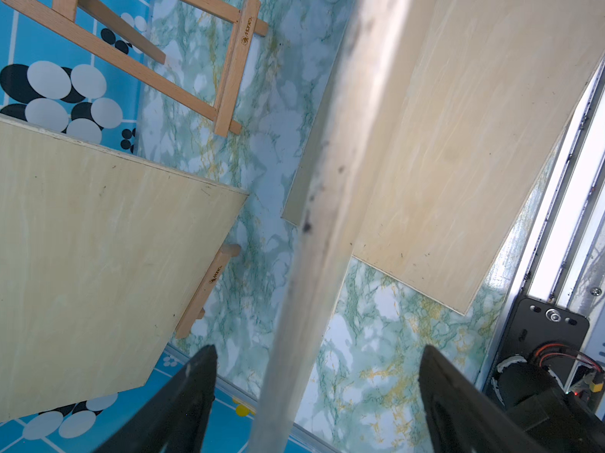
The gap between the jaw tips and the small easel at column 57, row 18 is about 41.2 cm.
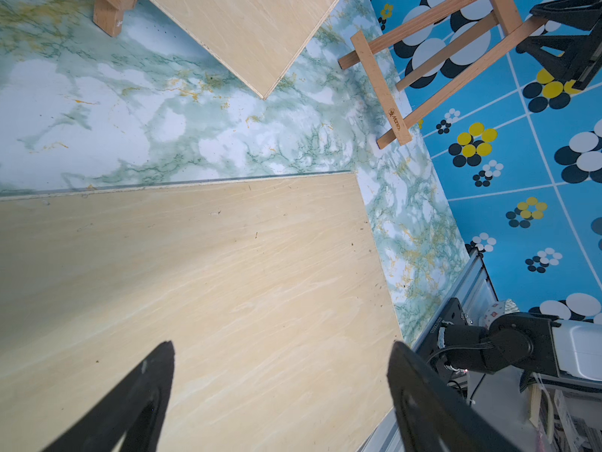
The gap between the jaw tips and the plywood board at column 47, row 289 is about 17.0 cm.
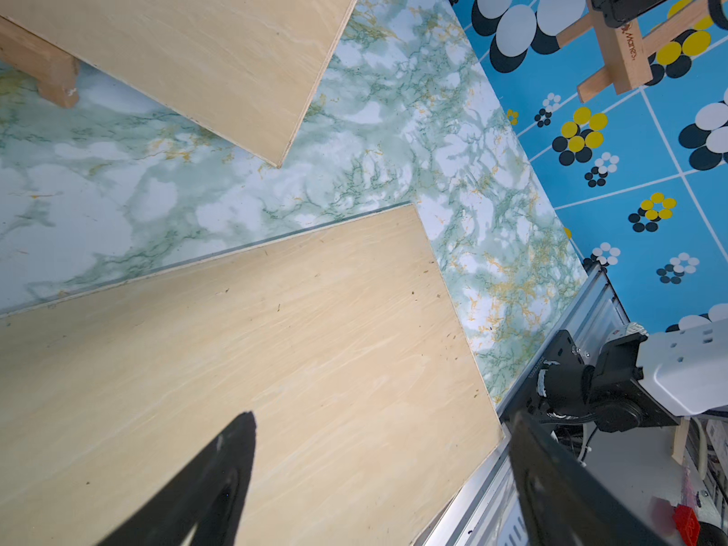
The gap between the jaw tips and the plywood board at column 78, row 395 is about 23.0 cm.
